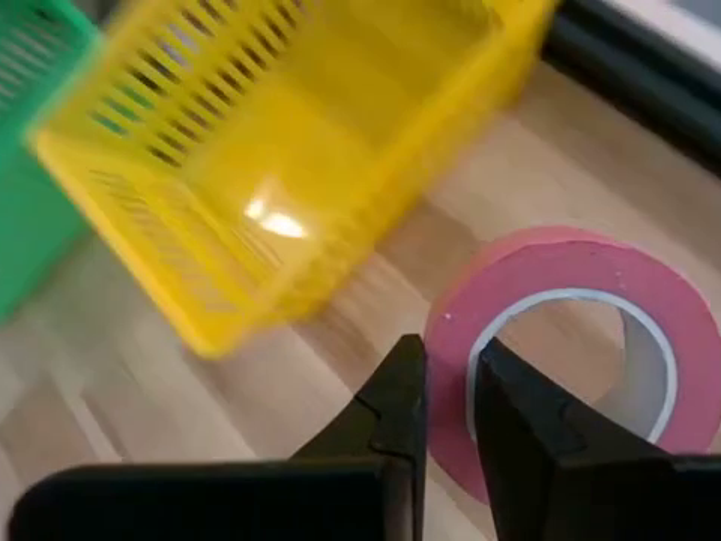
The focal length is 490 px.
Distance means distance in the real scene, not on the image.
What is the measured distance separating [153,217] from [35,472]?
13.2 cm

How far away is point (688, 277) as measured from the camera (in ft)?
0.487

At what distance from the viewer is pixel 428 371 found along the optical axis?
96mm

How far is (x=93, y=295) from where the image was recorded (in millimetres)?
230

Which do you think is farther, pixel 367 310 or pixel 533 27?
pixel 367 310

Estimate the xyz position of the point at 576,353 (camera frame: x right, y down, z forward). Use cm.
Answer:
(7.2, 2.8, 15.6)

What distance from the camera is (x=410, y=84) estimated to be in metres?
0.192

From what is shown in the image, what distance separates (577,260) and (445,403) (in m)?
0.038

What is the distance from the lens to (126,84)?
181 mm

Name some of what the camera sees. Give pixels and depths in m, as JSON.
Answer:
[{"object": "pink tape roll", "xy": [579, 353], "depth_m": 0.156}]

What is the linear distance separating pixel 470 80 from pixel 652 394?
0.287 feet

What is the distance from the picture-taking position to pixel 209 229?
199 millimetres

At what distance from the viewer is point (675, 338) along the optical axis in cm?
9.2

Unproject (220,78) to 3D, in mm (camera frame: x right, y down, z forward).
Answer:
(-55, -76, 199)

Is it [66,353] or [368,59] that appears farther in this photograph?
[66,353]

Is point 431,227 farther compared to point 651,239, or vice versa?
point 431,227

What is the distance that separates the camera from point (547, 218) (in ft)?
0.550

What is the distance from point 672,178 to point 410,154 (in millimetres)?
96
